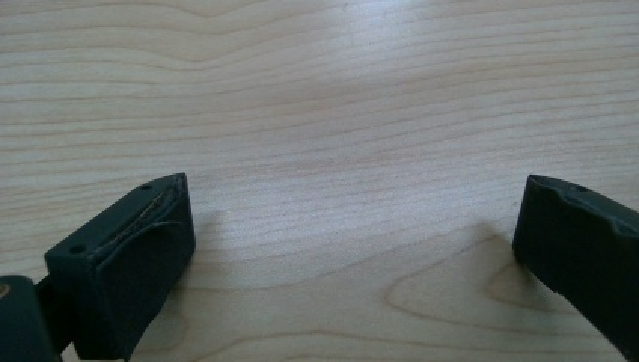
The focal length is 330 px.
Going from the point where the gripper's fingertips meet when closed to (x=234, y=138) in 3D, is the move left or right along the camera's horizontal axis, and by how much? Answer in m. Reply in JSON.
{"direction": "left", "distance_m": 0.038}

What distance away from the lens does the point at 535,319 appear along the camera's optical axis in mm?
86

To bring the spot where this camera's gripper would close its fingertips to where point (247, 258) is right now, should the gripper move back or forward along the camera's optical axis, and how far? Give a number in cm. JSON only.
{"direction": "back", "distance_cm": 2.0}

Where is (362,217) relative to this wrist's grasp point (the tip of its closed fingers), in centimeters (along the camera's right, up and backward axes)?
(0.3, -0.4, 1.5)

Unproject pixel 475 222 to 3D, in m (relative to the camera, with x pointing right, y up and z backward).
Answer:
(0.047, -0.012, -0.096)

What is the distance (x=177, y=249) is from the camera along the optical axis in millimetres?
76

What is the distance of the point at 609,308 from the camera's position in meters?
0.06

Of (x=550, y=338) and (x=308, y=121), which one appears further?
(x=308, y=121)

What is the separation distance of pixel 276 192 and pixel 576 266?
0.07 meters

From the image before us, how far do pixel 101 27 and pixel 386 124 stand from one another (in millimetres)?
120

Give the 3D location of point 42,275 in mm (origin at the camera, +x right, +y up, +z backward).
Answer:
(-76, -26, -89)

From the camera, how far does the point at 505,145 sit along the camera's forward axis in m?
0.11

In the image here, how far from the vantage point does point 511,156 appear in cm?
10.5

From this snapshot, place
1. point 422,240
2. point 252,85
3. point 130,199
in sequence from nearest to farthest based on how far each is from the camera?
point 130,199 < point 422,240 < point 252,85

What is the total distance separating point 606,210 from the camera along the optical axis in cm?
6.1

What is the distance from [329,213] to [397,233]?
0.068 ft

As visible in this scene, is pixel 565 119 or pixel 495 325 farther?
pixel 565 119

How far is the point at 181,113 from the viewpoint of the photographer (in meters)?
0.11

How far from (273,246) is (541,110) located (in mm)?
102

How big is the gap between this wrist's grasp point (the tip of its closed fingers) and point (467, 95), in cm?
5.6

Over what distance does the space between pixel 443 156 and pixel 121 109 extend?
111 mm

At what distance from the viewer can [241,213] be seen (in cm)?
9.8

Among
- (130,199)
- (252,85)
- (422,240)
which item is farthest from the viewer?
(252,85)

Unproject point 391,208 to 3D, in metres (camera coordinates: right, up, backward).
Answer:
(0.022, -0.009, -0.098)

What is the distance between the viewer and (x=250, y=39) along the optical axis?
5.01 inches

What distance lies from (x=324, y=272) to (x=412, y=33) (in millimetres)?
98

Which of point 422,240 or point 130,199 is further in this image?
point 422,240
